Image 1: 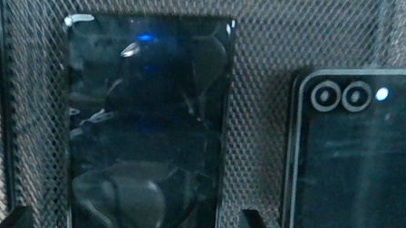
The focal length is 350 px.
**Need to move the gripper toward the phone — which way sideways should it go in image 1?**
Right

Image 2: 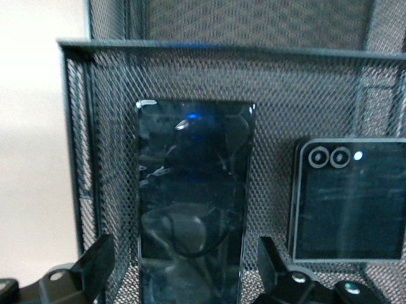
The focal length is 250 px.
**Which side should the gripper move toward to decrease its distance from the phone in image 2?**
Right

